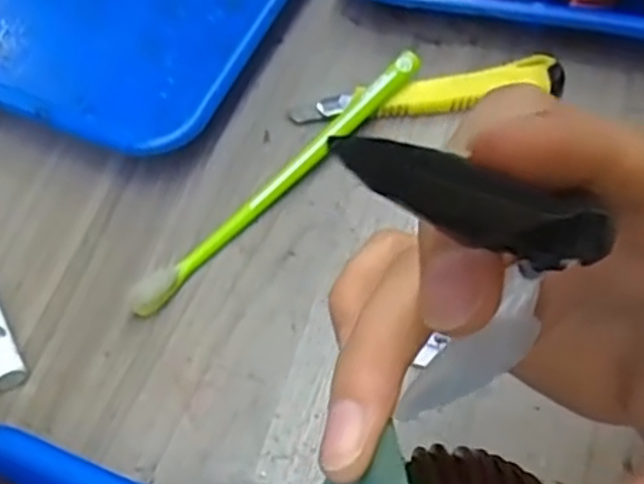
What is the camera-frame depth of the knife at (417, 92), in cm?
41.3
